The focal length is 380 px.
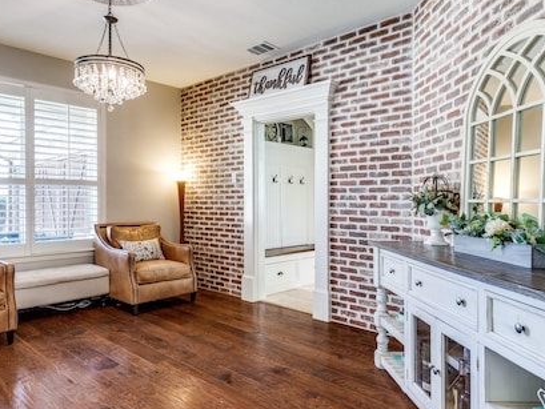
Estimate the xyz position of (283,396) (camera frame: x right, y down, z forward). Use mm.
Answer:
(56, 1157, 2352)

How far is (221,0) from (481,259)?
257 cm

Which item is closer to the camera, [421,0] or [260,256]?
[421,0]

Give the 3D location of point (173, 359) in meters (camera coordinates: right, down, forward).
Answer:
(-0.75, 1.15, 2.84)

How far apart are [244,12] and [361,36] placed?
1120 mm

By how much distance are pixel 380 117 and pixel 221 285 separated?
2793 millimetres

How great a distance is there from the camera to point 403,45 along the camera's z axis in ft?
10.9

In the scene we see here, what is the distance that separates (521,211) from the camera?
2018 millimetres

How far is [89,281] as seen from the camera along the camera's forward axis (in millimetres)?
3966

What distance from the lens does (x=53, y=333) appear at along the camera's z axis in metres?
3.30

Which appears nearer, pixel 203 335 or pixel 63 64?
pixel 203 335

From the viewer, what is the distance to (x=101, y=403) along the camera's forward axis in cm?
221

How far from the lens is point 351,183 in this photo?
364cm

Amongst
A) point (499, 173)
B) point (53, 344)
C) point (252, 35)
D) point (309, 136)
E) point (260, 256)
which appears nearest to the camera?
point (499, 173)

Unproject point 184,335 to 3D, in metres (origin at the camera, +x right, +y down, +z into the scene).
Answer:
(-0.78, 1.14, 3.34)

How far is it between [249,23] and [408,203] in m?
2.10

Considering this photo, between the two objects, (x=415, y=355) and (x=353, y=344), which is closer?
(x=415, y=355)

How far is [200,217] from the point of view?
16.8 ft

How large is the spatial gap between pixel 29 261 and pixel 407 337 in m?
3.74

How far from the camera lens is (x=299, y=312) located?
4068 mm

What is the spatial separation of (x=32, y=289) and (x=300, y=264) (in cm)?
316

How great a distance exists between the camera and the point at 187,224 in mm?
5267

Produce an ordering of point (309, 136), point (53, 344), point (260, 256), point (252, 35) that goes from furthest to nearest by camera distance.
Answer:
point (309, 136) → point (260, 256) → point (252, 35) → point (53, 344)
